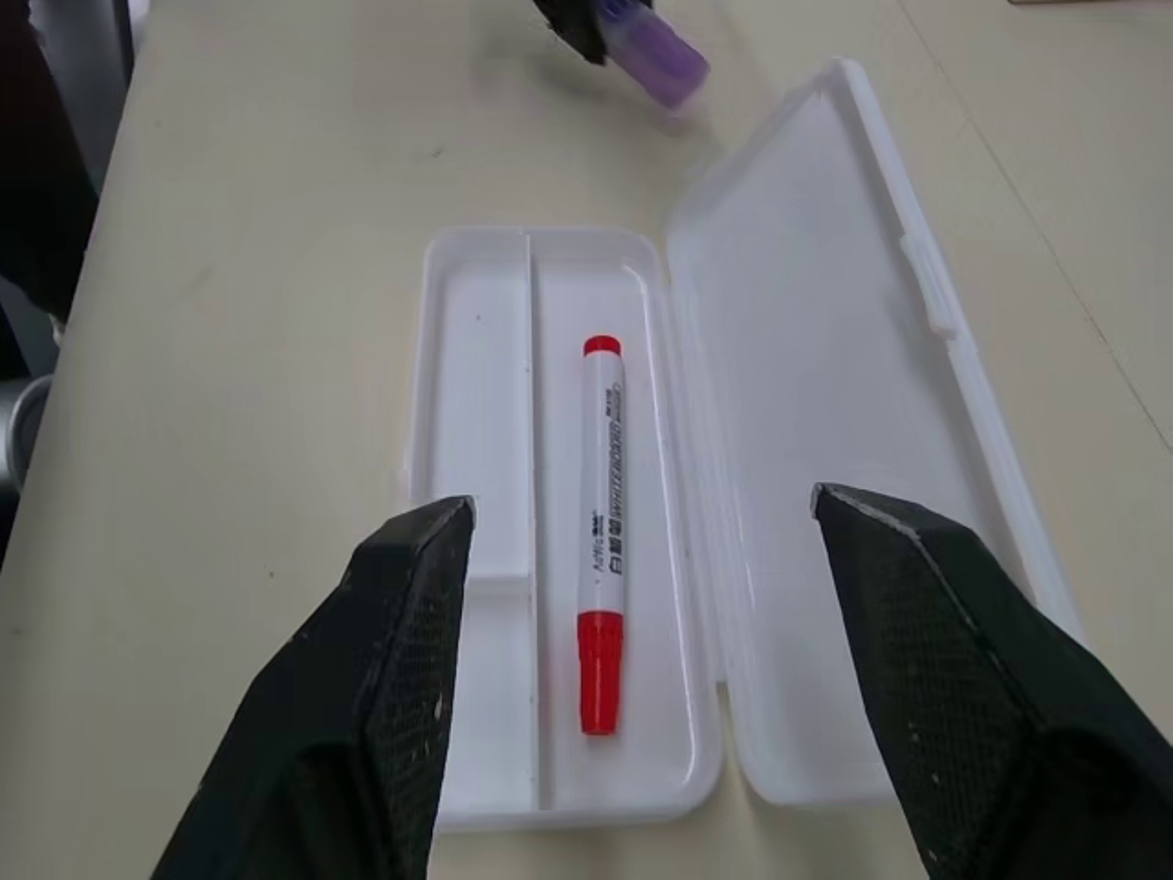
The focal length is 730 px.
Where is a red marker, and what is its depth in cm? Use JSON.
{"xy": [600, 572], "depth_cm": 21.3}
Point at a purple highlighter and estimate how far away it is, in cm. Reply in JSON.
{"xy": [646, 46], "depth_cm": 31.7}
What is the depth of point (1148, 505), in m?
0.266
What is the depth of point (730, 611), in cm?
21.9
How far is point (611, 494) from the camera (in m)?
0.226
